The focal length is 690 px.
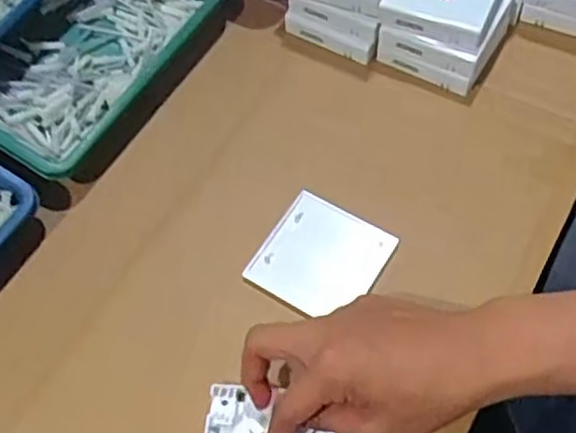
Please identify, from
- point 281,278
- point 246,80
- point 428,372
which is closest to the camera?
point 428,372

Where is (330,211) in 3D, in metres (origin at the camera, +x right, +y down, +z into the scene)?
(0.033, -0.004, 0.533)

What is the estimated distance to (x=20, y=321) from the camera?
0.499m

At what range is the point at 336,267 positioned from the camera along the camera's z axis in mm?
514

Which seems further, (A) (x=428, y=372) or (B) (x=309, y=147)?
(B) (x=309, y=147)

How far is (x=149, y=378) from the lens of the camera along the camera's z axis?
1.655ft

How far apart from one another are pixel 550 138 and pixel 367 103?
15.2cm

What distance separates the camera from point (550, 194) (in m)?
0.541

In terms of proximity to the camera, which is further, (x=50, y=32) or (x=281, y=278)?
(x=50, y=32)

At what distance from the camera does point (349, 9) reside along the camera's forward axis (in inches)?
22.79

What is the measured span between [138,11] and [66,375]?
32.6 cm

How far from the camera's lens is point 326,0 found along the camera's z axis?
582mm

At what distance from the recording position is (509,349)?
386 mm

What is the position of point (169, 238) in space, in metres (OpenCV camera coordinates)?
(-0.092, 0.017, 0.535)

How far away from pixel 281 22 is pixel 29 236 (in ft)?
0.952

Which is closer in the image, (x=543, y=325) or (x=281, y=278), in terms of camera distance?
(x=543, y=325)

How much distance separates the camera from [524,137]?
1.864ft

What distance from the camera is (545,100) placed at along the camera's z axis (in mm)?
581

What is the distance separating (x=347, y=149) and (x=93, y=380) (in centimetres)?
26.3

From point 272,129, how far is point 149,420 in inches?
9.51

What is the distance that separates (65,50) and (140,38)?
65 millimetres

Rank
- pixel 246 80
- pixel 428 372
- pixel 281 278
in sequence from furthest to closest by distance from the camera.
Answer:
pixel 246 80
pixel 281 278
pixel 428 372

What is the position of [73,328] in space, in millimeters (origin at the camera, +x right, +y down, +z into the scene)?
(-157, 82, 507)
